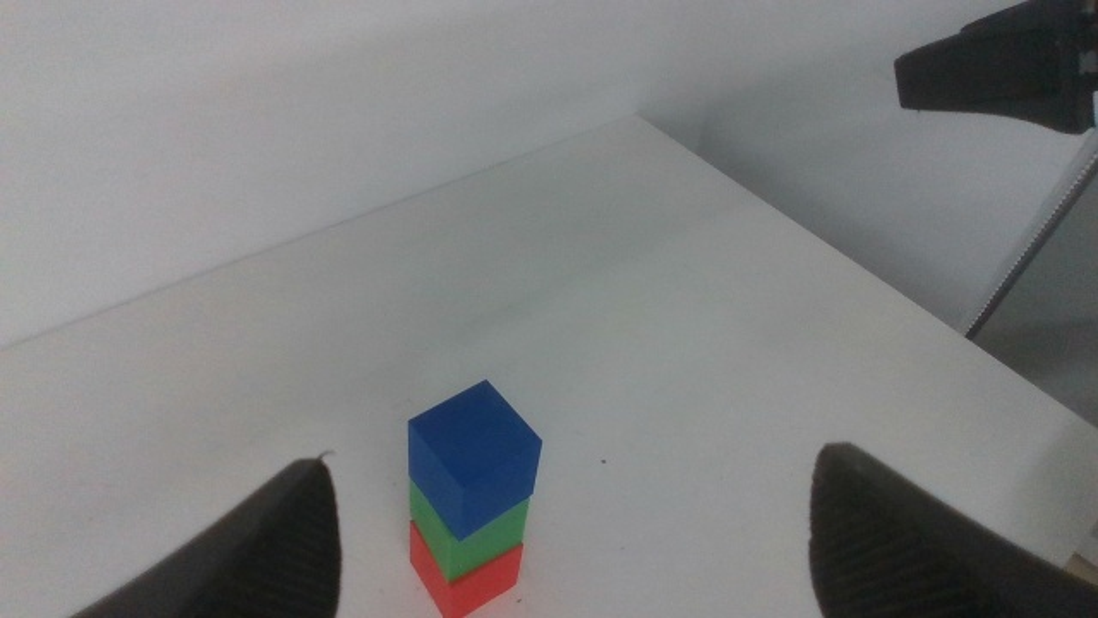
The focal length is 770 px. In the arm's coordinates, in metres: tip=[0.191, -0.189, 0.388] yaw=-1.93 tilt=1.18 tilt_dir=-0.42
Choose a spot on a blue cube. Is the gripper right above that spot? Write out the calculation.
Blue cube: pixel (474, 445)
Going straight down, the gripper lands: below the picture
Offset right in the picture ≈ -0.016 m
Offset up in the picture ≈ 0.167 m
Picture right, in the arm's axes = (cos(yaw), sin(yaw)) = (cos(-1.93), sin(-1.93)) = (-0.352, -0.936)
Picture up, in the arm's axes = (-sin(yaw), cos(yaw)) = (0.936, -0.352)
Move = offset right × picture right + offset up × picture up = -0.016 × (-0.352, -0.936) + 0.167 × (0.936, -0.352) = (0.162, -0.044) m
New position = tip + move = (0.191, -0.189) + (0.162, -0.044) = (0.353, -0.233) m
Length of the move = √(0.162² + (-0.044)²) = 0.168 m
Lined up (within 0.02 m)? 0.168 ≥ 0.02, so no
